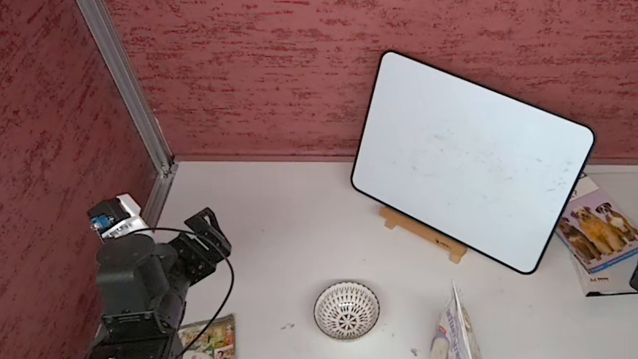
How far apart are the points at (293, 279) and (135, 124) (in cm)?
51.1
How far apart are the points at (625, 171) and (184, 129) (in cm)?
102.6
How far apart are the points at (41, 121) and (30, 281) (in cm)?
25.3
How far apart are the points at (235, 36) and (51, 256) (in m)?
0.507
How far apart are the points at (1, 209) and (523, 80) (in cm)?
94.0
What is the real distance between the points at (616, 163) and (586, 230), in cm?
28.0
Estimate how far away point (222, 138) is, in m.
1.224
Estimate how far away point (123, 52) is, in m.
1.042
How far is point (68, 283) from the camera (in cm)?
91.6
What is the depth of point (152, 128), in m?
1.167
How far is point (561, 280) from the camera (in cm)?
103.8
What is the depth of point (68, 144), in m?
0.913
